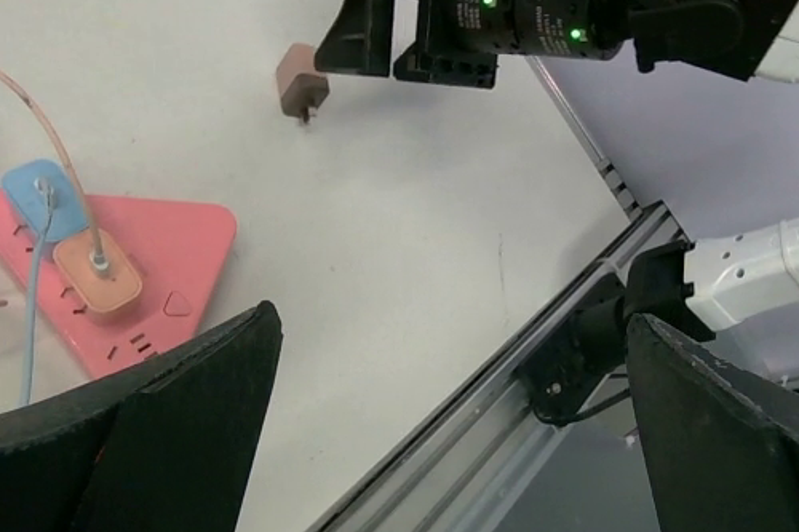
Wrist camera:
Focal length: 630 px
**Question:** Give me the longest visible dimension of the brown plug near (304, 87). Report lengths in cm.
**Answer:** Maybe 5.9 cm.

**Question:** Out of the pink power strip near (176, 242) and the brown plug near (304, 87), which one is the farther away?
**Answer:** It's the brown plug.

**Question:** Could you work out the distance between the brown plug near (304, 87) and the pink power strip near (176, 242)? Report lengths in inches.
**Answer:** roughly 6.8 in

